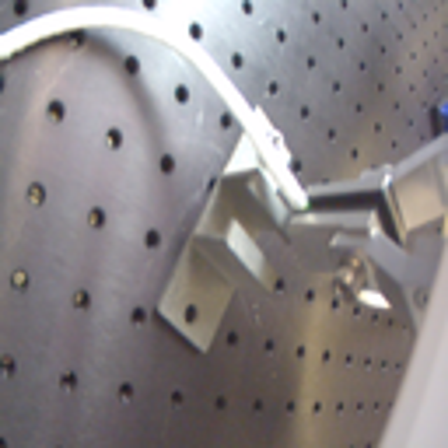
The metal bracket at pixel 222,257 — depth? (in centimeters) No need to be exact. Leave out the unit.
15

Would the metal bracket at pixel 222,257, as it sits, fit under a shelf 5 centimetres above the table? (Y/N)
Y.

